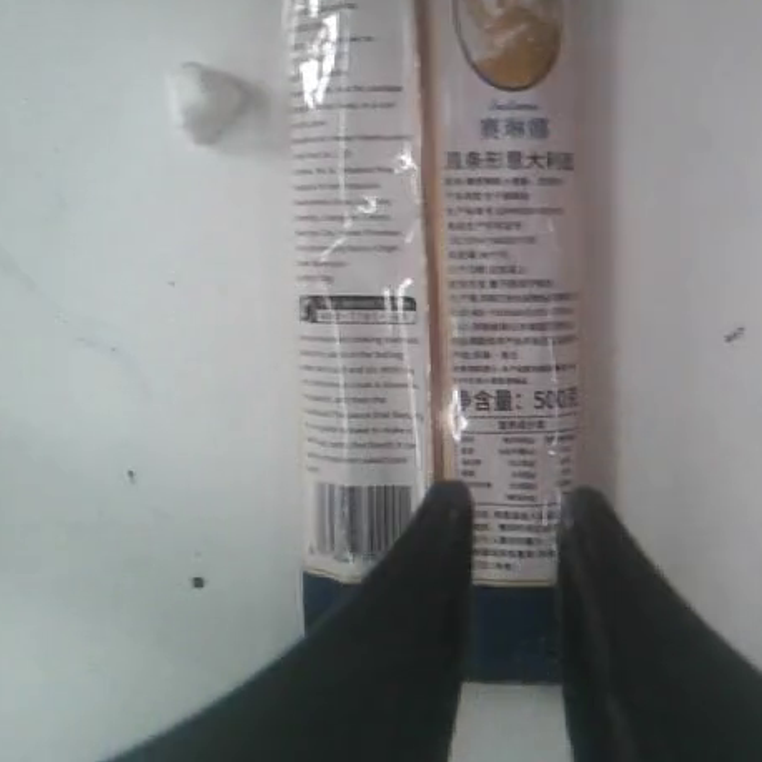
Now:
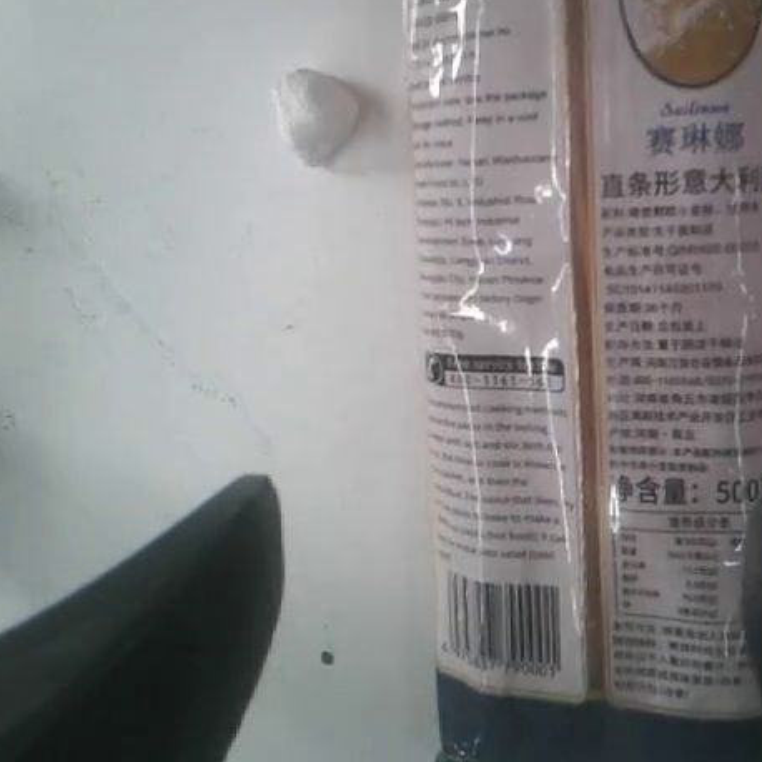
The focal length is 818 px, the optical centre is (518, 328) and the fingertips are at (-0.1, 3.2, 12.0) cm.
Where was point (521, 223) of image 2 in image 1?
[382, 188]
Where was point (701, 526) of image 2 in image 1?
[523, 427]
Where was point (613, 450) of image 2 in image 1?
[455, 369]
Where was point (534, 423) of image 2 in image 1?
[392, 350]
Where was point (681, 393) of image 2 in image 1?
[507, 322]
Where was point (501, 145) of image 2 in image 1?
[365, 126]
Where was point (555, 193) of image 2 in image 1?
[409, 164]
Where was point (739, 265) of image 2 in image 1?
[549, 224]
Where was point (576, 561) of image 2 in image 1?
[424, 463]
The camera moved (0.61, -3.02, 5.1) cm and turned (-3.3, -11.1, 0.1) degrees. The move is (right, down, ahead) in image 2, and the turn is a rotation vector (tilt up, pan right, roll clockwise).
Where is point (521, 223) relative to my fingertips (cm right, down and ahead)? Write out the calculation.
Same point in image 1: (382, 188)
Lens distortion: small
With the camera's turn undone = (382, 188) rotated by (3.3, 11.1, -0.1) degrees = (541, 141)
Parallax in y = 141 − 223 = -82 px
Pixels from centre = 141 − 328 = -187 px
Depth = (focal length × move down − pixels from centre × move ahead) ÷ parallax = (818 × (-3.02) − (-187) × 5.1) ÷ (-82) = (-2470.36 − (-953.7)) ÷ (-82) = -1516.66 ÷ (-82) = 18.5 cm
Right of the camera = (x − centre x) × depth ÷ focal length = (521 − 518) × 18.5 ÷ 818 = 0.1 cm
Down from the camera = (y − centre y) × depth ÷ focal length = (223 − 328) × 18.5 ÷ 818 = -2.4 cm
From the fingertips = (right, down, depth) − fingertips = (0.1, -2.4, 18.5) − (-0.1, 3.2, 12.0) = (0.2, -5.6, 6.5) cm
Is that point where the fingertips would close? no
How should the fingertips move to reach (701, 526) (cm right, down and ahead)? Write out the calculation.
Same point in image 1: (523, 427)
Lens distortion: small
With the camera's turn undone = (523, 427) rotated by (3.3, 11.1, -0.1) degrees = (683, 381)
Parallax in y = 381 − 526 = -145 px
Pixels from centre = 381 − 328 = 53 px
Depth = (focal length × move down − pixels from centre × move ahead) ÷ parallax = (818 × (-3.02) − 53 × 5.1) ÷ (-145) = (-2470.36 − 270.3) ÷ (-145) = -2740.66 ÷ (-145) = 18.9 cm
Right of the camera = (x − centre x) × depth ÷ focal length = (701 − 518) × 18.9 ÷ 818 = 4.2 cm
Down from the camera = (y − centre y) × depth ÷ focal length = (526 − 328) × 18.9 ÷ 818 = 4.6 cm
From the fingertips = (right, down, depth) − fingertips = (4.2, 4.6, 18.9) − (-0.1, 3.2, 12.0) = (4.3, 1.4, 6.9) cm
Is that point where the fingertips would close? no
